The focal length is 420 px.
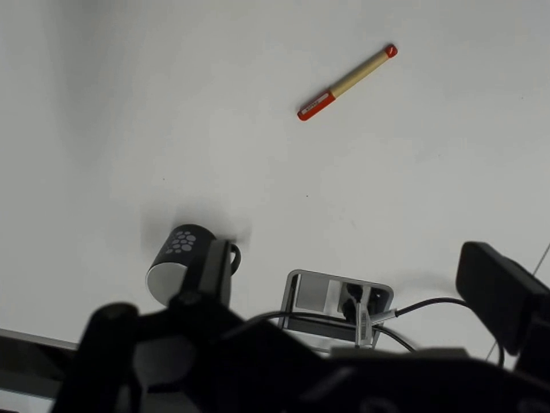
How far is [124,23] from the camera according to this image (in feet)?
1.66

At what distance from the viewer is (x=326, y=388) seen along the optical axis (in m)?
0.08

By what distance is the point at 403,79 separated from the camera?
1.659 feet

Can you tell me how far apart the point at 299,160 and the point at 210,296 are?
0.46 m

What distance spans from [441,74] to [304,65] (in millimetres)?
161

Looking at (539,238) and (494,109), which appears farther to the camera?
(539,238)

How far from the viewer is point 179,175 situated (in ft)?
1.95

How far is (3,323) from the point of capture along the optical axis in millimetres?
779

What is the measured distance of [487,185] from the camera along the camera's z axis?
55.4cm

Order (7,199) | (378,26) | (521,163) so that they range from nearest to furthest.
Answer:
1. (378,26)
2. (521,163)
3. (7,199)

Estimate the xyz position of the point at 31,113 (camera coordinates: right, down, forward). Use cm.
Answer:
(-33.6, -12.8, 57.3)

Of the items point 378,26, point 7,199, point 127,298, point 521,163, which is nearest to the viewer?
point 378,26

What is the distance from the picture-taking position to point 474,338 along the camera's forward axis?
0.67 m

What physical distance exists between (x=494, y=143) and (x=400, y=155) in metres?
0.11

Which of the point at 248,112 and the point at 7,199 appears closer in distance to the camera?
the point at 248,112

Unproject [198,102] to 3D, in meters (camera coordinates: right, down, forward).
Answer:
(-0.099, -0.135, 0.543)

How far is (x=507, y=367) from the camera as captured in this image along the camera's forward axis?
0.68m

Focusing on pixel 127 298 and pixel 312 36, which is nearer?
pixel 312 36

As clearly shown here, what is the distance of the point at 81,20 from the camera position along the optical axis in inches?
20.02

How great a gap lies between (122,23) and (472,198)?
19.64 inches

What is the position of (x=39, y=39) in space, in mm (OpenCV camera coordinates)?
(-297, -210, 523)

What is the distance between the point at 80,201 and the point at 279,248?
31.1cm

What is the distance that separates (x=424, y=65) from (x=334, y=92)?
4.26 inches
